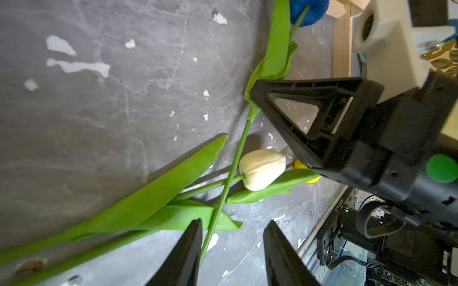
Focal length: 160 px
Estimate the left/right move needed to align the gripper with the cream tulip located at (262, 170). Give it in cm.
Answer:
right 2.9
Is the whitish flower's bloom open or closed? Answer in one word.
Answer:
Closed
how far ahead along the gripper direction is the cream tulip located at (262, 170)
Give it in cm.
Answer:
5.5
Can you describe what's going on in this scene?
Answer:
Flowers with long green stems and leaves are lying on a grey surface with pale marks, and a whitish bloom is near the middle. A black gripper reaches in above them, with another black mechanical part on the right. Cables and other equipment can be seen beyond the edge of the surface.
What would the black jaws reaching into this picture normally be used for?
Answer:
They are normally used for gripping and picking up objects.
